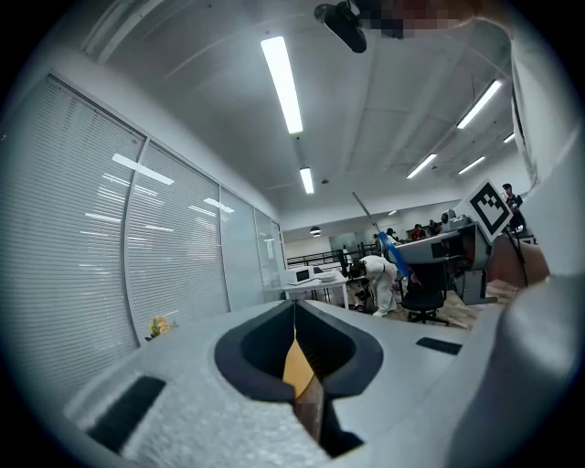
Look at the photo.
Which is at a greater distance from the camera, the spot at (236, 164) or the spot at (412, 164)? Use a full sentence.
Of the spot at (236, 164) and the spot at (412, 164), the camera is farther from the spot at (412, 164).

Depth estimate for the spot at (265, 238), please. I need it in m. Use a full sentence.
In this image, the depth of the spot at (265, 238) is roughly 3.26 metres.

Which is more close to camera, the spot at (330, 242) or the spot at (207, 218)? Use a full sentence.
Looking at the spot at (330, 242) and the spot at (207, 218), the camera sits closer to the spot at (207, 218).

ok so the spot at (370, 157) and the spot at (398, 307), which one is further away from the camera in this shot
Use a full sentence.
Measured from the camera, the farther of the spot at (370, 157) and the spot at (398, 307) is the spot at (370, 157).

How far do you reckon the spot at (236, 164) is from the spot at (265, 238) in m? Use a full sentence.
The vector from the spot at (236, 164) to the spot at (265, 238) has a length of 1.73 metres.

